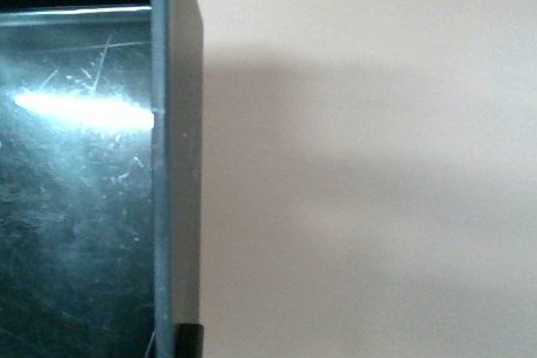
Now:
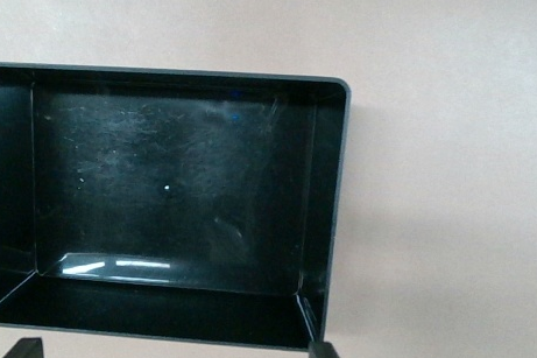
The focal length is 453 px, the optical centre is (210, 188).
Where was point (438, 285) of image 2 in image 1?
out of view
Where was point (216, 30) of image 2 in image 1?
[423, 119]
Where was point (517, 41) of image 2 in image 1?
out of view
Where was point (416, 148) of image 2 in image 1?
out of view
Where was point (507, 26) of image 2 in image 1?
out of view
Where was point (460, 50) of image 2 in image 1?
out of view
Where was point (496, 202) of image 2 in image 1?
out of view
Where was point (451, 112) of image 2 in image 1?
out of view
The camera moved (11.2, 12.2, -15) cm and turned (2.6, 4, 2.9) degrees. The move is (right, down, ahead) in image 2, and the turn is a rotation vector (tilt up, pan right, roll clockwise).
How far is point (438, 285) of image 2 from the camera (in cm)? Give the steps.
Match in image 1: out of view, so can't triangulate
Depth by eye: about 48.6 cm
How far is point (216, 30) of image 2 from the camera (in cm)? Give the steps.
Match in image 1: (423, 119)
Lens distortion: small
Corrected for the turn = (423, 119) rotated by (-2.6, -4, -2.9) degrees = (381, 132)
Disparity in x = 381 - 216 = 165 px
Pixels from centre = 381 - 210 = 171 px
Depth = (focal length * move right - pixels from centre * move ahead) / disparity = (453 * 11.2 - 171 * (-15)) / 165 = (5073.6 - (-2565)) / 165 = 7638.6 / 165 = 46.3 cm
